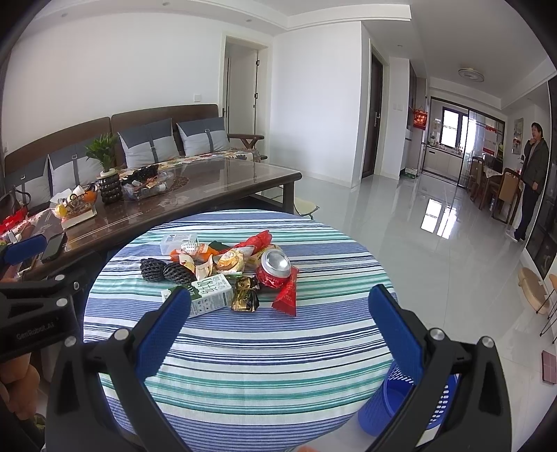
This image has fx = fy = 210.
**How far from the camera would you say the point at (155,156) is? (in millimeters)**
About 1718 millimeters

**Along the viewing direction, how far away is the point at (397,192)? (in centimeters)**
About 273.4 centimeters

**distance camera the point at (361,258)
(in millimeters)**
About 500 millimeters

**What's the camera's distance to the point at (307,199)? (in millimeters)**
About 2168 millimeters

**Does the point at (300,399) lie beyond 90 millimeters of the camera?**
Yes

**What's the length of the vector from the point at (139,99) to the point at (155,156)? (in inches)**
About 28.7 inches

